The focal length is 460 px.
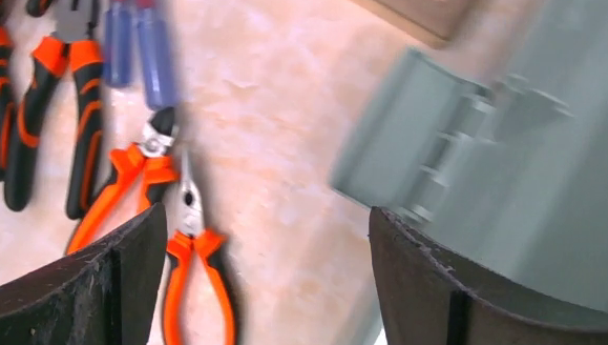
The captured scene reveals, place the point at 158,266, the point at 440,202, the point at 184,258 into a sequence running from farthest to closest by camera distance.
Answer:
the point at 184,258 > the point at 440,202 > the point at 158,266

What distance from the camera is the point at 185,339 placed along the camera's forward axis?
338mm

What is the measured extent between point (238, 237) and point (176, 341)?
3.37 inches

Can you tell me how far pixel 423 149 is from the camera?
245 mm

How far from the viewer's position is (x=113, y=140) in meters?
0.34

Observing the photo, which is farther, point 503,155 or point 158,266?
point 503,155

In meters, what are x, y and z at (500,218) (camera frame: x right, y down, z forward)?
(0.141, 0.033, 0.336)

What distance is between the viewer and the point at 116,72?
1.084 ft

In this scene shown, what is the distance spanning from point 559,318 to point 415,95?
7.55 inches

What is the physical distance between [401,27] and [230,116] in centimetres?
14.5

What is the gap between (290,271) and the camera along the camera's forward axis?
1.114 feet

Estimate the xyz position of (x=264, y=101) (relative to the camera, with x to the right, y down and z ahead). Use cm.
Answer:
(-3.1, -5.4, 34.4)

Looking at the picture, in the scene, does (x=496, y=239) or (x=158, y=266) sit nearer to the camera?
(x=158, y=266)

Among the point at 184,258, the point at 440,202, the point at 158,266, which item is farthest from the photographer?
the point at 184,258

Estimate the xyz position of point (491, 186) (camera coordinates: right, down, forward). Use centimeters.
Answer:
(13.6, 1.0, 33.7)

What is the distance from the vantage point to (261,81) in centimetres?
34.5

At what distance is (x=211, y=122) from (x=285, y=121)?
5.6 centimetres

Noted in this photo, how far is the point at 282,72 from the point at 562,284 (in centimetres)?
25.4

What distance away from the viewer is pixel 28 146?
32.8 cm

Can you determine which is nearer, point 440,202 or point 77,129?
point 440,202

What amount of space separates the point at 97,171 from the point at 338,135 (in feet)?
0.61

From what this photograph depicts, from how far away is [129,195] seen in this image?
0.34 metres

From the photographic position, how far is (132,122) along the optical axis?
34.4cm
